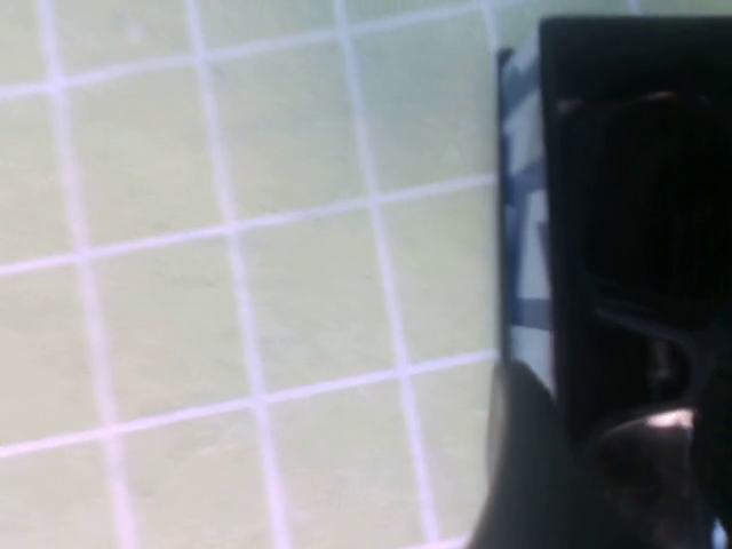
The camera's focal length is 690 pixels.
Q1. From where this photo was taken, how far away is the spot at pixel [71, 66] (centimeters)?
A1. It's roughly 20.1 cm from the lens.

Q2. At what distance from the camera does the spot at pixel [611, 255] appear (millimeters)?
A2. Looks like 182 mm.

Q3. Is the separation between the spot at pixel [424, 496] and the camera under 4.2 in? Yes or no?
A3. no

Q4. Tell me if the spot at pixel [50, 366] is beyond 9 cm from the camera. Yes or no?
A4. yes

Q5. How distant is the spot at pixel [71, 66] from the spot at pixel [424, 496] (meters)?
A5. They're about 0.159 m apart.

